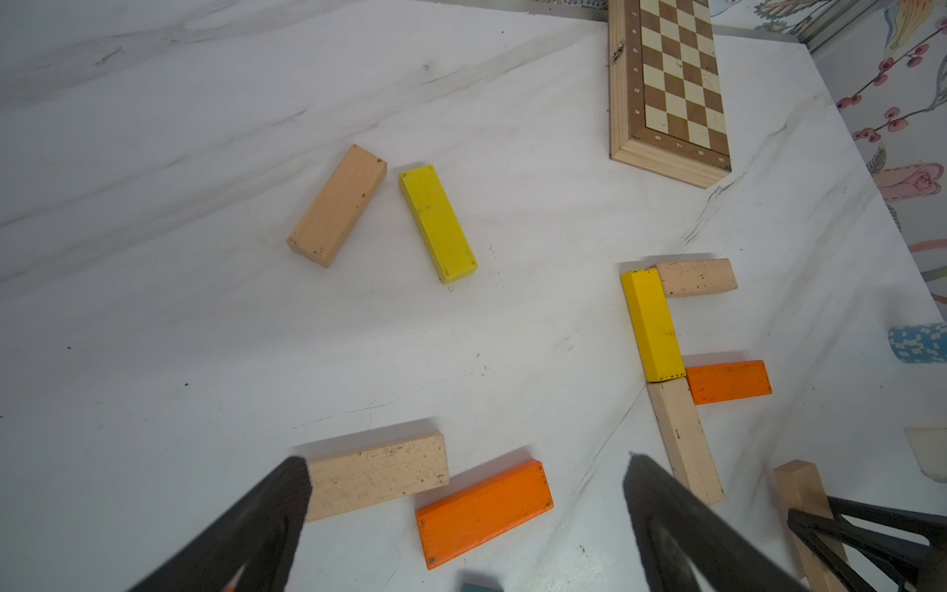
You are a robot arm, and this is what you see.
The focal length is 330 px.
Operator: From this photo, how wide is the yellow block at (452, 255) in metres?
Robot: roughly 0.030m
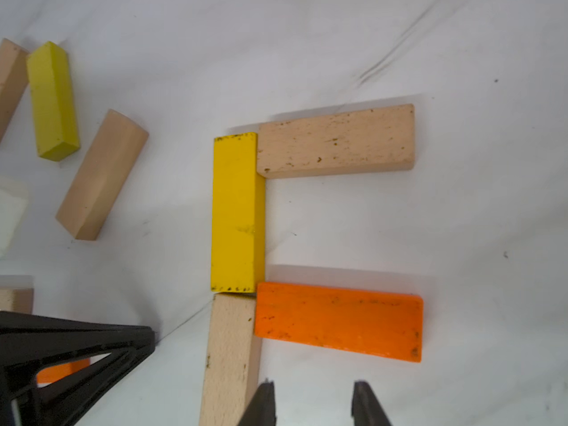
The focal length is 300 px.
Operator: From this photo, how wide is the beige block at (361, 141) in metres?
Robot: roughly 0.030m
